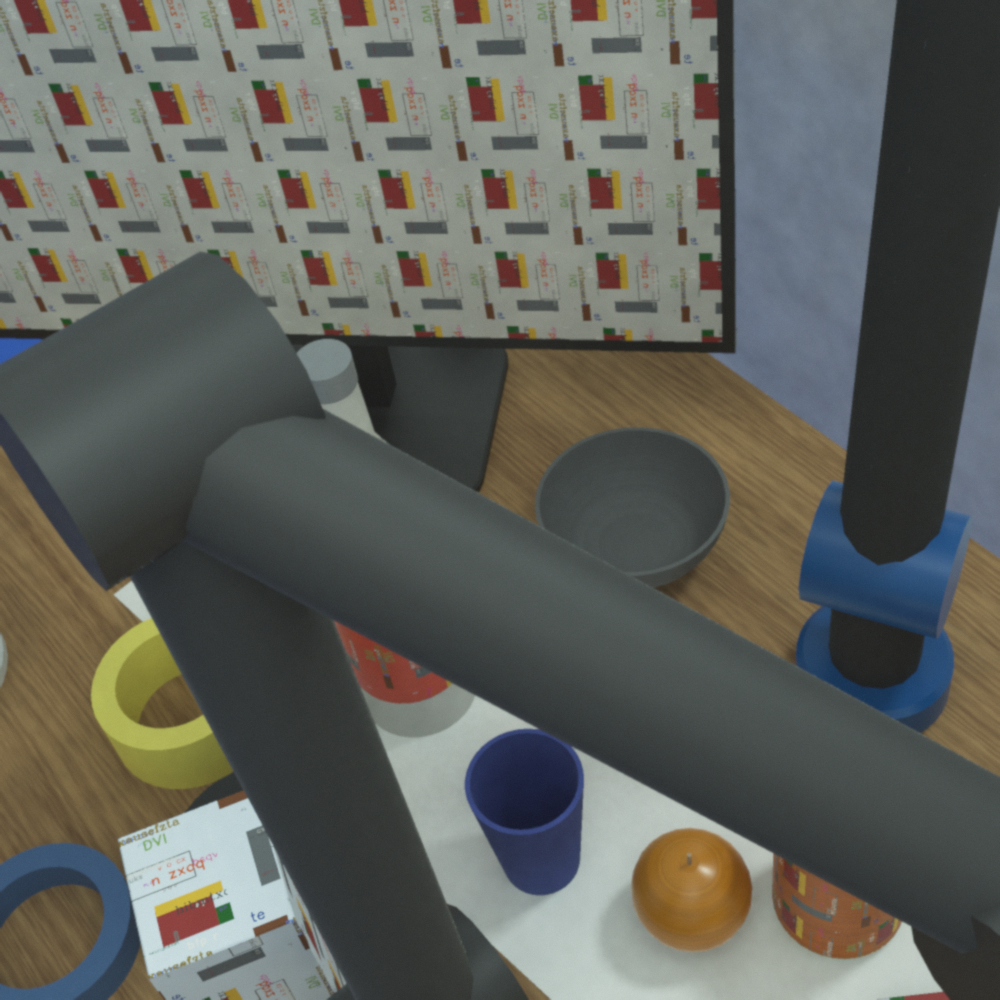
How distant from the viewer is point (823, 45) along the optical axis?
4.243 feet

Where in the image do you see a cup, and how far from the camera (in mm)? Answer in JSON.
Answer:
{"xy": [529, 797], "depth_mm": 885}

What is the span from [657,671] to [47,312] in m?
0.818

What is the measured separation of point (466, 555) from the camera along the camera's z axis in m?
0.400

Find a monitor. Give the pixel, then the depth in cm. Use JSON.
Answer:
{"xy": [383, 180], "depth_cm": 96.2}

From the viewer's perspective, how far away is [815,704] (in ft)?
1.363

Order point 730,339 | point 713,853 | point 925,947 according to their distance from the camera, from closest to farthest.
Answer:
point 925,947
point 713,853
point 730,339

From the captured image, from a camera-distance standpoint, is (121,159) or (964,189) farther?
(121,159)

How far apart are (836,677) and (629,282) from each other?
0.954ft

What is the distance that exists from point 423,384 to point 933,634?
0.472m

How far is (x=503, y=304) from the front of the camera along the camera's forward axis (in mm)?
1029

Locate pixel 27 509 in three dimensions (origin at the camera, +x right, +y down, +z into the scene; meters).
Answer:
(-0.357, 0.007, 1.136)

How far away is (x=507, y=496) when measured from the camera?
1084 millimetres

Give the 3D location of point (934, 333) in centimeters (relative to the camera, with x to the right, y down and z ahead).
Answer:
(20.4, -7.8, 70.5)

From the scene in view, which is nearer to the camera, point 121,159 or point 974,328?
point 974,328

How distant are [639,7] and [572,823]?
0.454 m

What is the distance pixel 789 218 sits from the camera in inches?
57.87

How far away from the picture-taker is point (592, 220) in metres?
0.960

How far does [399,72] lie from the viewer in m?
0.896
